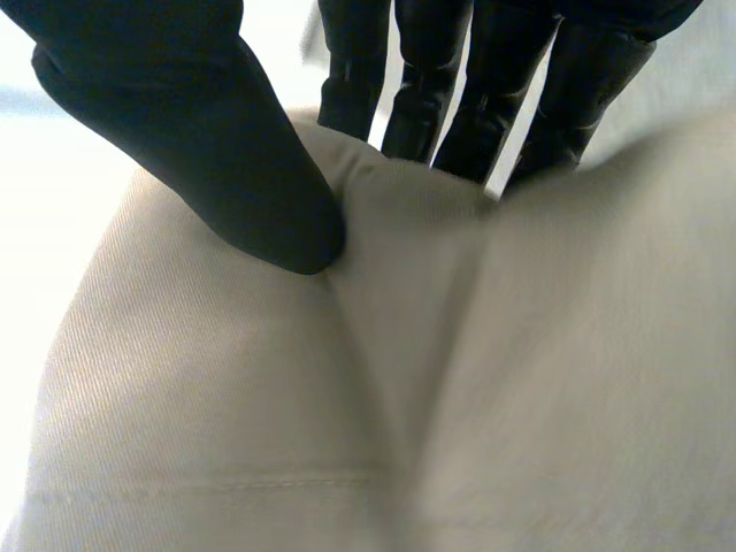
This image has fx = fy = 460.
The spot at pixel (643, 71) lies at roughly 54.3cm from the camera.
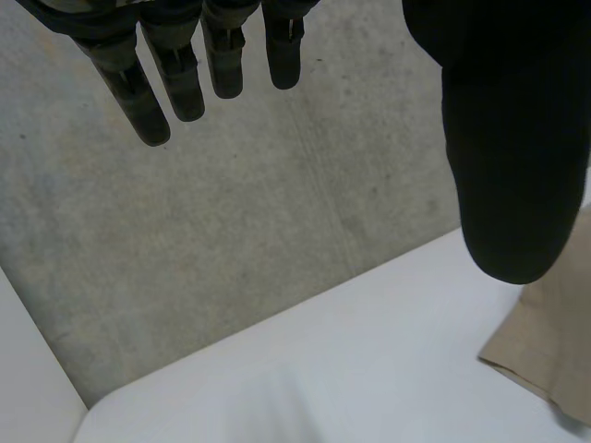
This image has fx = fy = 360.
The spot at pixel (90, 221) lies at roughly 62.8cm from the camera.
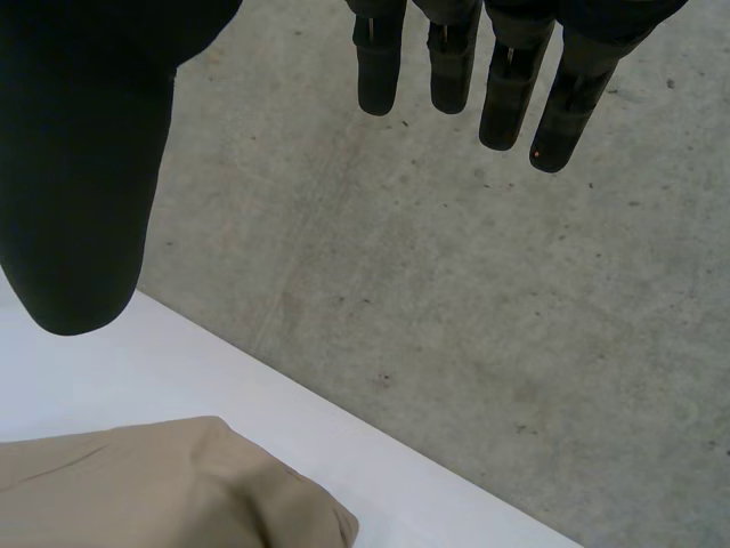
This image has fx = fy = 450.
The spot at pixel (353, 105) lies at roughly 66.3cm from the camera.
